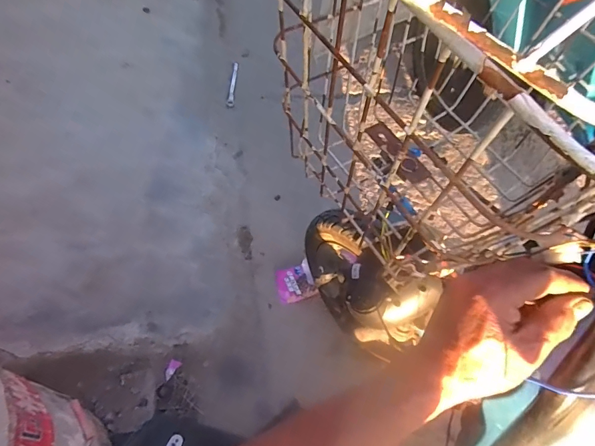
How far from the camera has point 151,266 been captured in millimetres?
910

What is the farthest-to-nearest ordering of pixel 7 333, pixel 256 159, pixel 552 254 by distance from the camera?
pixel 256 159, pixel 7 333, pixel 552 254

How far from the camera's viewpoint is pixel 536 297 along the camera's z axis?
0.895 ft

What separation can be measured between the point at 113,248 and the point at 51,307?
0.577 feet

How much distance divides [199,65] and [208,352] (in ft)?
3.12

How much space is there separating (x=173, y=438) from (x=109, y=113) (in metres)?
0.86

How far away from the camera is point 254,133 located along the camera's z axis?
1.23m

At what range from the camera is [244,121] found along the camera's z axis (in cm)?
125.0

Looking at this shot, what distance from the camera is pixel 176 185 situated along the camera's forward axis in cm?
105.8

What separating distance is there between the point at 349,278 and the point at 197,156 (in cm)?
77.1

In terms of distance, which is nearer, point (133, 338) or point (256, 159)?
point (133, 338)

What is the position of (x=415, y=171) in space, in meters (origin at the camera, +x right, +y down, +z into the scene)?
(0.139, -0.061, 0.445)

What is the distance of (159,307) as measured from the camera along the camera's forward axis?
33.61 inches

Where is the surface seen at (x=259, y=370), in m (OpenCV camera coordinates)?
(-0.084, 0.323, 0.828)

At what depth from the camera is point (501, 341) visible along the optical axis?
0.26 meters

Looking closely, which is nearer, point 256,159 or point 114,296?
point 114,296

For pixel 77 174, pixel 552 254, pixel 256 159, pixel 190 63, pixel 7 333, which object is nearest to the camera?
pixel 552 254

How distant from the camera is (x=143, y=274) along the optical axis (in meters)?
0.89

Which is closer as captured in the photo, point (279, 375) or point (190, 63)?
point (279, 375)

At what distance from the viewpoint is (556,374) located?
0.911ft

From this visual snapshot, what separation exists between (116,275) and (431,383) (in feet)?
2.60

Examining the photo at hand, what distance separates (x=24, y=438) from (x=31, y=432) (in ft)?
0.06

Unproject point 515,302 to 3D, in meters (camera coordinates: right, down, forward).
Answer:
(0.158, 0.058, 0.272)
